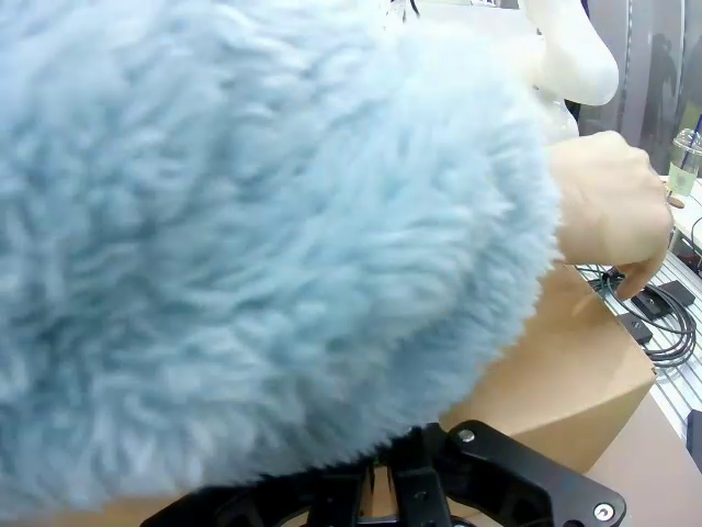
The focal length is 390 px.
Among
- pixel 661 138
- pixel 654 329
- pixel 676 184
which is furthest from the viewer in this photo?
pixel 661 138

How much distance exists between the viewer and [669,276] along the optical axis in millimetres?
624

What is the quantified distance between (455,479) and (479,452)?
12mm

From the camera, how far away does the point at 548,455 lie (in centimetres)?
17.0

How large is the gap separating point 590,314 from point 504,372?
0.073 metres

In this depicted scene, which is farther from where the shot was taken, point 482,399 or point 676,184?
point 676,184

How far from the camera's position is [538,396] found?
0.158m

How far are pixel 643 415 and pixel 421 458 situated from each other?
0.905 feet

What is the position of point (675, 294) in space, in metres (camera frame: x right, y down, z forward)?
(0.579, 0.024, 0.556)

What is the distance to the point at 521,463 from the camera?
8.6 cm

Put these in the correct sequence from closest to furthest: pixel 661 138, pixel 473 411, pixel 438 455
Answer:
pixel 438 455 → pixel 473 411 → pixel 661 138

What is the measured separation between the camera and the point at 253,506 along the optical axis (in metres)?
0.081

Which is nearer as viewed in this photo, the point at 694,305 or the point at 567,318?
the point at 567,318

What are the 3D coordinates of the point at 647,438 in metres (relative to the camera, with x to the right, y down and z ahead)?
(0.227, 0.122, 0.232)

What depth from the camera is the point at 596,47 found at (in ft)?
1.459

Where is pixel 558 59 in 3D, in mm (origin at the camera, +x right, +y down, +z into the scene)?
(314, -345, 492)

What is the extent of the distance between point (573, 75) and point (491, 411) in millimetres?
570

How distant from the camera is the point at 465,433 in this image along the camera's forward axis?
0.101 metres

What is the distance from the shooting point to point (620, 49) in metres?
2.451

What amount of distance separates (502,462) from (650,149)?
3683mm

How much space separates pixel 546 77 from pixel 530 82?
0.053 metres

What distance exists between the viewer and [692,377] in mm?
428

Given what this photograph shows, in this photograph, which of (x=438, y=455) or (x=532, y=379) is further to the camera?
(x=532, y=379)
